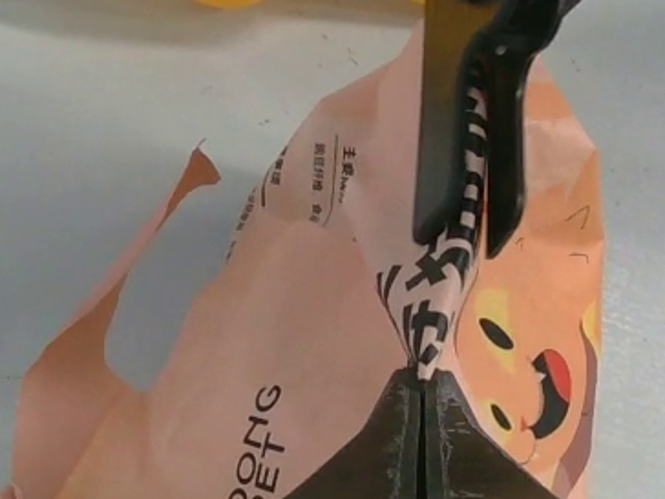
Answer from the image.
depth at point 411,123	8.2 inches
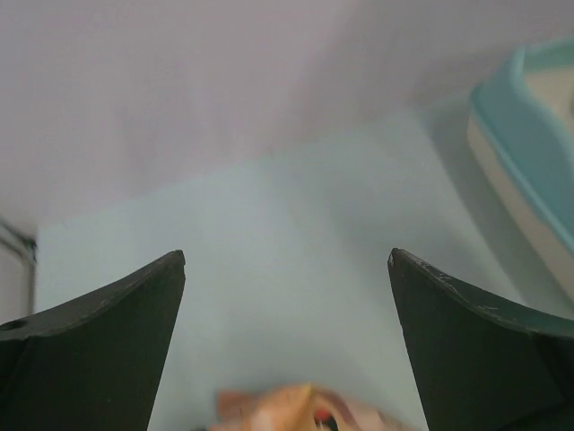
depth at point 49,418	2.6 inches
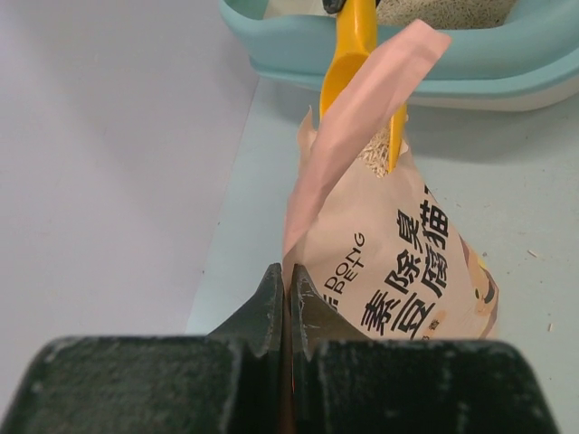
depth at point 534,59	10.3 inches
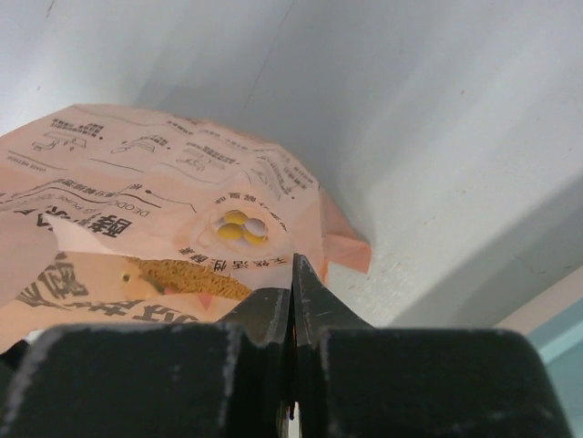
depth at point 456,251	11.9 inches
